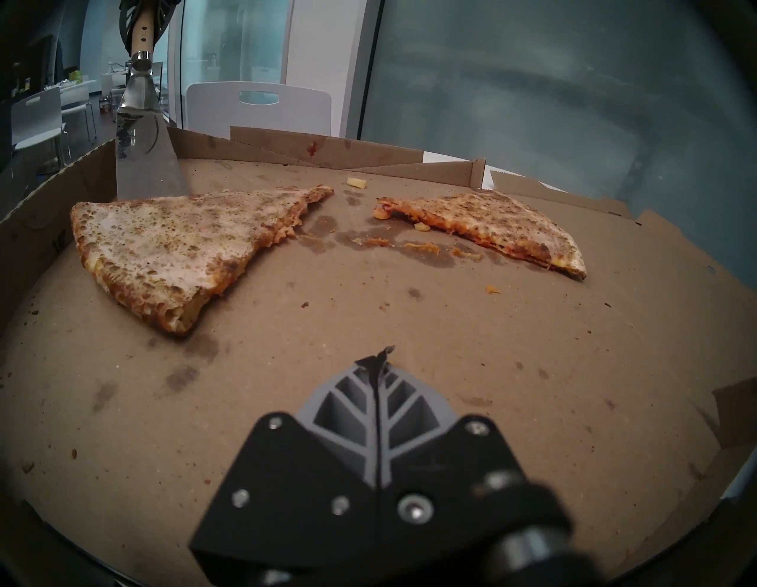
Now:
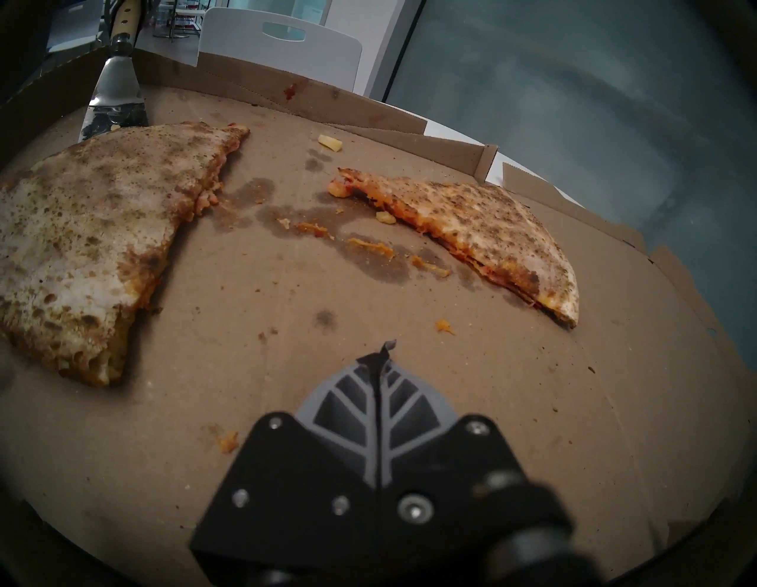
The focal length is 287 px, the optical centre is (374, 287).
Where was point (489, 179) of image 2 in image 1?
[483, 186]
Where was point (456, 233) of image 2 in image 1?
[477, 228]
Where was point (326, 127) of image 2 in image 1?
[347, 172]
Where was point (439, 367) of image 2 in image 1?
[500, 314]
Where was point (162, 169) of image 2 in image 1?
[254, 213]
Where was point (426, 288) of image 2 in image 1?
[469, 268]
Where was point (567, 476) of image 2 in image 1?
[614, 370]
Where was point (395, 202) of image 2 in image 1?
[426, 214]
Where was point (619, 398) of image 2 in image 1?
[635, 320]
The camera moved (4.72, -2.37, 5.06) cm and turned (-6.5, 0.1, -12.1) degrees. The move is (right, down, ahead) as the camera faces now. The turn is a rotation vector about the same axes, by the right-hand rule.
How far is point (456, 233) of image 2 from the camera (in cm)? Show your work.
In image 1: (477, 228)
Lens distortion: small
Corrected for the turn = (477, 228) rotated by (6.5, -0.1, 12.1) degrees = (493, 217)
Parallax in x = 493 - 456 = 37 px
Pixels from centre = 493 - 374 = 119 px
Depth = (focal length × move right - pixels from centre × move ahead) / parallax = (287 × 4.72 - 119 × 5.06) / 37 = (1354.64 - 602.14) / 37 = 752.5 / 37 = 20.3 cm
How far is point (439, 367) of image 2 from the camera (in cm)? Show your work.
In image 1: (500, 314)
Lens distortion: small
Corrected for the turn = (500, 314) rotated by (6.5, -0.1, 12.1) degrees = (493, 307)
Parallax in y = 307 - 367 = -60 px
Pixels from centre = 307 - 287 = 20 px
Depth = (focal length × move down - pixels from centre × move ahead) / parallax = (287 × (-2.37) - 20 × 5.06) / (-60) = (-680.19 - 101.2) / (-60) = -781.39 / (-60) = 13.0 cm
